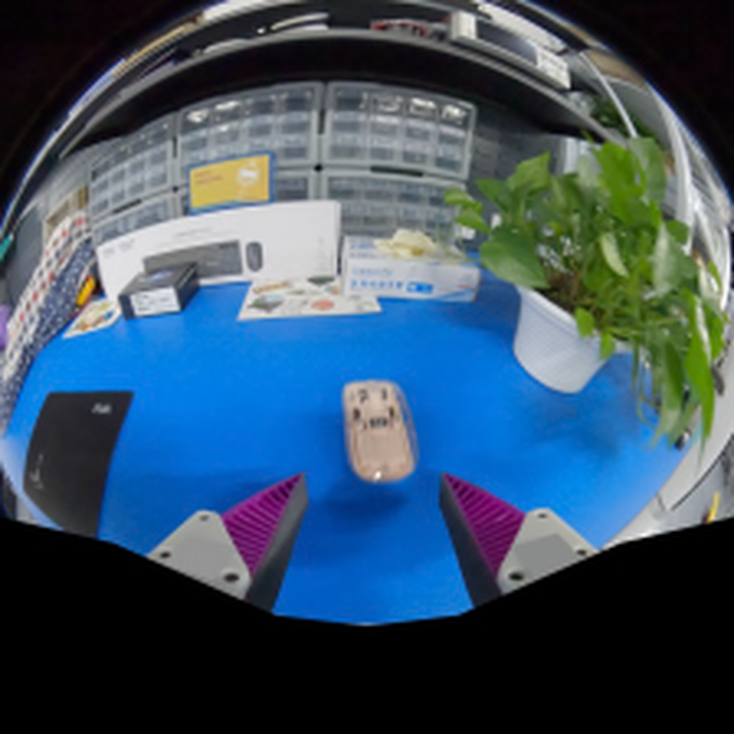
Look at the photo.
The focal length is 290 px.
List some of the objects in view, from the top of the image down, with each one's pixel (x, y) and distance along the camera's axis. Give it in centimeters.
1. yellow card: [237, 178], 35.2 cm
2. clear plastic drawer cabinet: [289, 185], 42.8 cm
3. clear plastic drawer cabinet: [371, 204], 48.1 cm
4. small black box: [168, 289], 36.4 cm
5. sticker sheet: [306, 296], 44.1 cm
6. beige computer mouse: [381, 440], 23.0 cm

